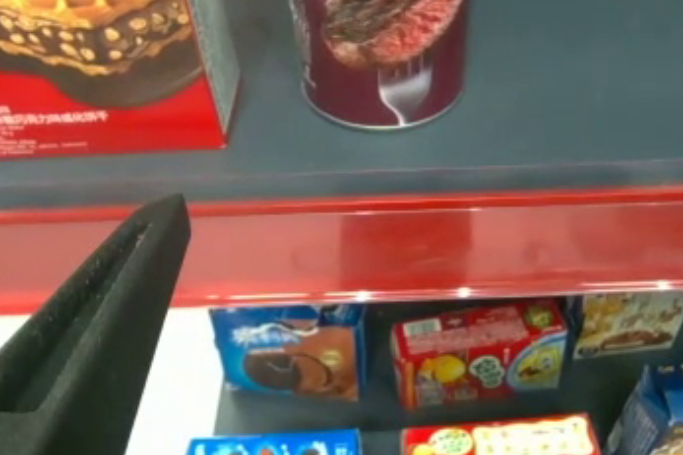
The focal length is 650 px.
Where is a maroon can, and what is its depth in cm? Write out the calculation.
Position in the image: (378, 6)
Edges: (292, 13), (463, 13)
Span in the image = 463 − 292 = 171 px
Actual span ≈ 5.6 cm
Distance from the camera = focal length × actual span ÷ span in the image = 650 × 5.6 ÷ 171 = 21.3 cm
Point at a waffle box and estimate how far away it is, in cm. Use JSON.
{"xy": [73, 16], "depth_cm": 18.3}
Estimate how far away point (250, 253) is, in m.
0.218
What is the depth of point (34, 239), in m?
0.215
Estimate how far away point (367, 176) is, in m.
0.217
